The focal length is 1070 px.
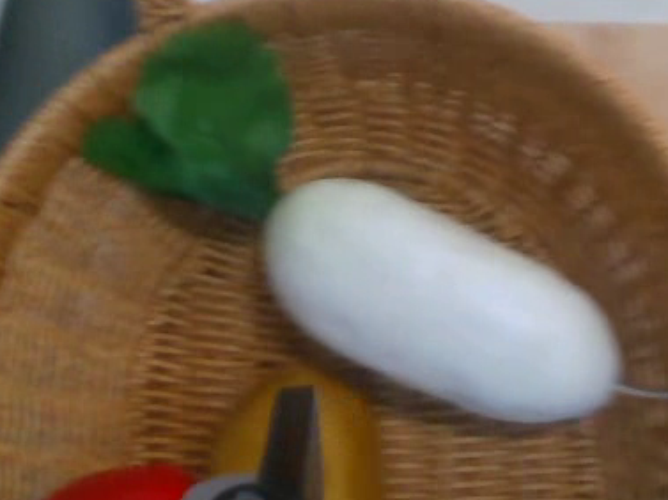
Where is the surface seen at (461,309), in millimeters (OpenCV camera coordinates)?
(41, 19, 342)

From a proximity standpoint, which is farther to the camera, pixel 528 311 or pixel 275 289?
pixel 275 289

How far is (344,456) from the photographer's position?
344mm

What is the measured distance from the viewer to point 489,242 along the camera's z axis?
0.361 m

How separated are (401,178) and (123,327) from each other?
0.401ft

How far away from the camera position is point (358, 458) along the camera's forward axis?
35.1 cm

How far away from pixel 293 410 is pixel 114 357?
26.2 centimetres

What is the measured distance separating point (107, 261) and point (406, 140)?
12.4cm

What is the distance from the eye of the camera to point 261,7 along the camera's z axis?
383mm

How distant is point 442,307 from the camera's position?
0.343 metres

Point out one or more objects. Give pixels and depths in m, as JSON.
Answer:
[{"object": "basket", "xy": [583, 158], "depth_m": 0.364}, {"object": "white radish", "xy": [442, 304], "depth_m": 0.343}]

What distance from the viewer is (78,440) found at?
1.313 ft

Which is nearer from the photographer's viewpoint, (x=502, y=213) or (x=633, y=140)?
(x=633, y=140)

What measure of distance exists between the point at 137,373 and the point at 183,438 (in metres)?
0.032

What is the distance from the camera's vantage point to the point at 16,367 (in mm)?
391

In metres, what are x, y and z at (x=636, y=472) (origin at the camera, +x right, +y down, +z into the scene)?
(0.100, 0.074, 0.357)

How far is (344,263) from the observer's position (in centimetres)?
35.5

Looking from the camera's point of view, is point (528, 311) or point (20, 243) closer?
point (528, 311)
